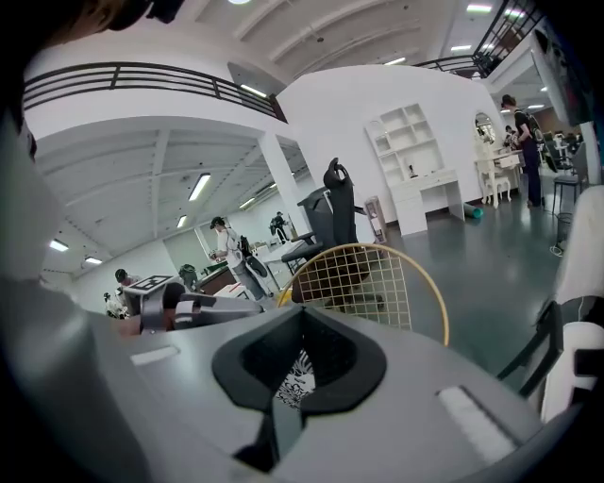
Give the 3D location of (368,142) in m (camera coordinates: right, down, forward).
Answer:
(1.073, -1.607, 2.022)

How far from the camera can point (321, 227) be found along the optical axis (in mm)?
1584

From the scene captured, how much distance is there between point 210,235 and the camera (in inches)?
199.90

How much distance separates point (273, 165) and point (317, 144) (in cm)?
107.9

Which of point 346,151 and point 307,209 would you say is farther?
point 346,151

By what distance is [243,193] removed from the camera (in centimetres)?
481.2

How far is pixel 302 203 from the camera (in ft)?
5.382

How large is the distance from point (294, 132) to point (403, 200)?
2477 millimetres

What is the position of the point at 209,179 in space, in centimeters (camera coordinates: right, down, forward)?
(-231.4, -143.5, 297.2)

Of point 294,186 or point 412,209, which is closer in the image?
point 412,209

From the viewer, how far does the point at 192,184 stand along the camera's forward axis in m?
2.676

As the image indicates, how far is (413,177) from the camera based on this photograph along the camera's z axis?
1816mm

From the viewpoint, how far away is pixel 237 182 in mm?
3917

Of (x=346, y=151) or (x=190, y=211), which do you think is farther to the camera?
(x=190, y=211)

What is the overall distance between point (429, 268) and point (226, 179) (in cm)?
432.8

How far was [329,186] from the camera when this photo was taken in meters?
1.003

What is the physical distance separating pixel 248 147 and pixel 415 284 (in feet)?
11.219

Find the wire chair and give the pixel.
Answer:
[373, 282]
